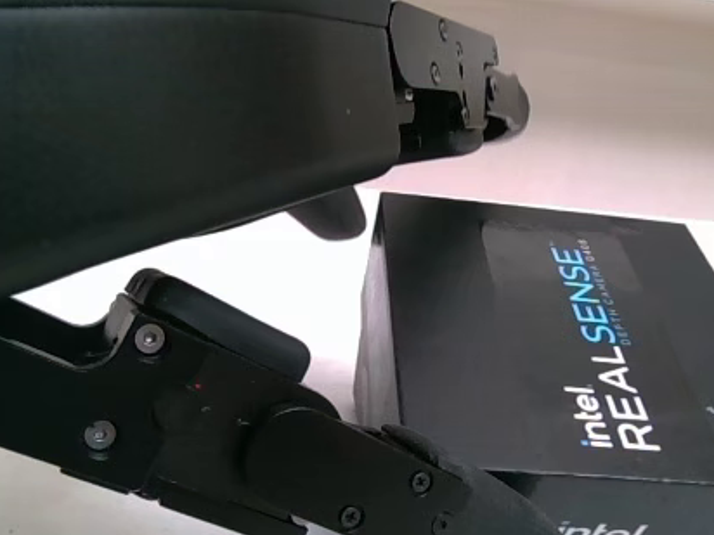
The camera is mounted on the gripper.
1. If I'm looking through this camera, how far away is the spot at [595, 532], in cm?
approximately 14.4 cm
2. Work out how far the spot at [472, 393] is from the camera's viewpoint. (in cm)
approximately 14.2 cm
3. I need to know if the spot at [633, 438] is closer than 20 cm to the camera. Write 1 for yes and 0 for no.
1
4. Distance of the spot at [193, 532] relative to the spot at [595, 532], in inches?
approximately 3.6 in
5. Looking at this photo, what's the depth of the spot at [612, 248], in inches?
approximately 7.6 in
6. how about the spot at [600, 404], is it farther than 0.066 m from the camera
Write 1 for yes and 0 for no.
1
